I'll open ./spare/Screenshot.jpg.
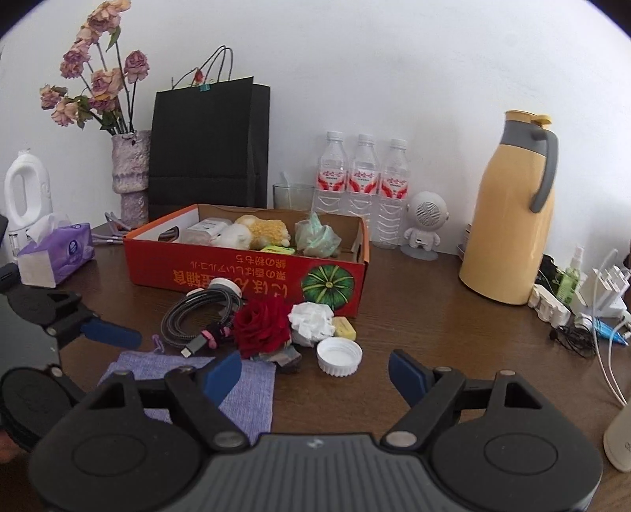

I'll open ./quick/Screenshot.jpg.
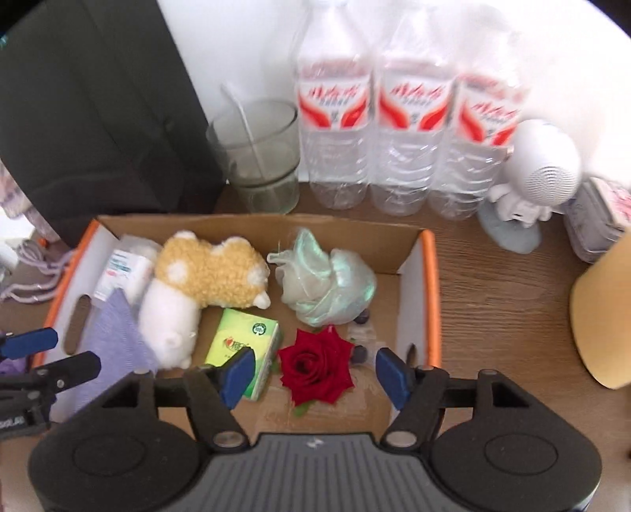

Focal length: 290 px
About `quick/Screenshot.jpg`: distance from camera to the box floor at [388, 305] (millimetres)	245
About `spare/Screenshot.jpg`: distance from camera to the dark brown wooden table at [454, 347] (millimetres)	302
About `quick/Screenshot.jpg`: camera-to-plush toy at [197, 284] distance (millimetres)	221
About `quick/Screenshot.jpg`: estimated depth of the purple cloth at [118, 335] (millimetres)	212
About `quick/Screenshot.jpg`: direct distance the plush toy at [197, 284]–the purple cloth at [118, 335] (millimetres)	91
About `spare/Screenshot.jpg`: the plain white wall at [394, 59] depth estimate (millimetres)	458
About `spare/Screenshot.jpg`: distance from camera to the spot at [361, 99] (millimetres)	510
